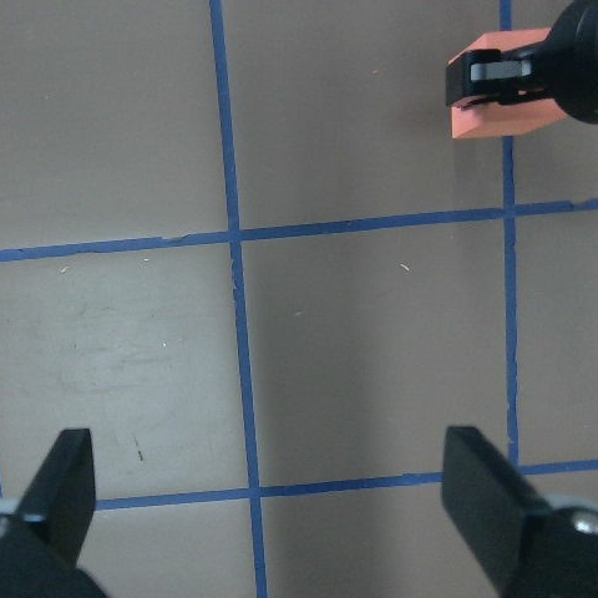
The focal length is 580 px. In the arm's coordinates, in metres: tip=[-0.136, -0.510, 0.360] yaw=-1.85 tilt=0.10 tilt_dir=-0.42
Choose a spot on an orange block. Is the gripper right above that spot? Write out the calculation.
Orange block: at (487, 118)
Spot straight below the gripper: (242, 298)
Offset right in the image: about 0.168 m
Offset up in the image: about 0.133 m
Image right, in the arm's axes = (cos(yaw), sin(yaw)) = (cos(-1.85), sin(-1.85)) = (-0.276, -0.961)
Image up, in the arm's axes = (-sin(yaw), cos(yaw)) = (0.961, -0.276)
Move = offset right * image right + offset up * image up = 0.168 * (-0.276, -0.961) + 0.133 * (0.961, -0.276) = (0.081, -0.198) m
Target = tip + move = (-0.136, -0.510) + (0.081, -0.198) = (-0.055, -0.708) m
Distance to move = sqrt(0.081^2 + (-0.198)^2) = 0.214 m
Lined up (within 0.02 m)? 0.214 >= 0.02, so no
